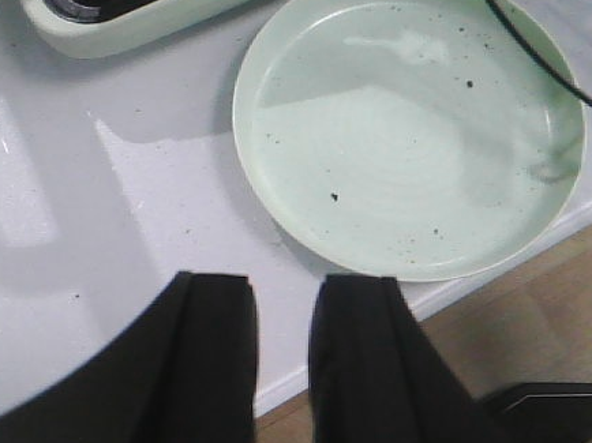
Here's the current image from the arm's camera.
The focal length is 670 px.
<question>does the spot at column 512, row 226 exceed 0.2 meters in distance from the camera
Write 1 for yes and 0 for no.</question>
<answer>1</answer>
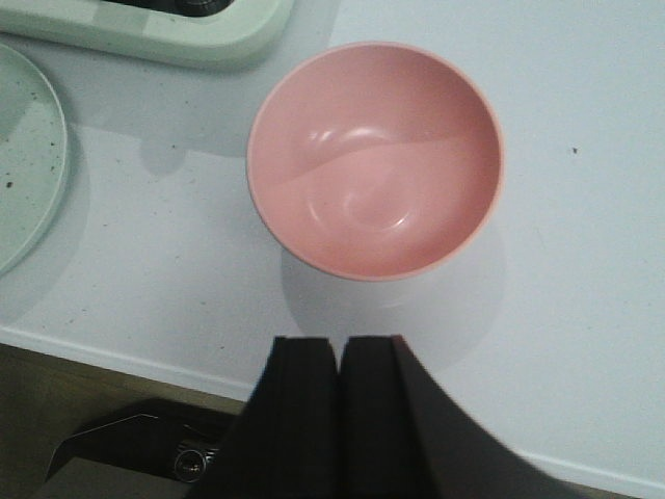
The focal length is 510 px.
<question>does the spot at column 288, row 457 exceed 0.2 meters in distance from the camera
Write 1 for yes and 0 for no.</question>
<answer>0</answer>
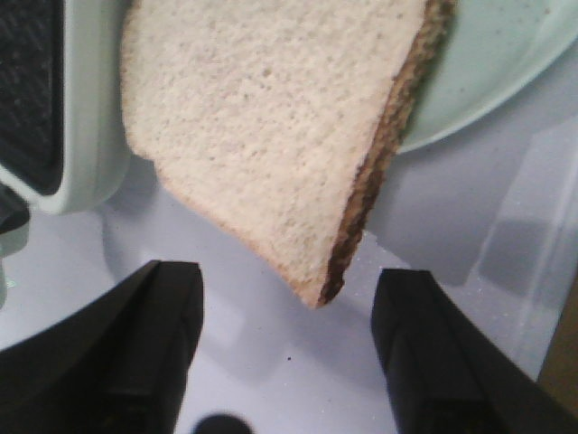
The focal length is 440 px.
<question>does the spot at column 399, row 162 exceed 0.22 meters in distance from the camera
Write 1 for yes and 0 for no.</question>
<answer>0</answer>
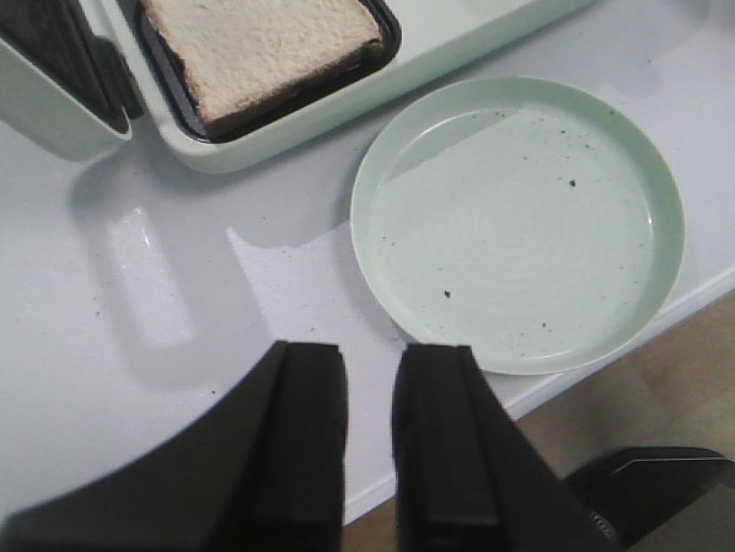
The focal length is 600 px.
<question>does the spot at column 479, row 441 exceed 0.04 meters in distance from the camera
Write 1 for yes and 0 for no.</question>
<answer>1</answer>
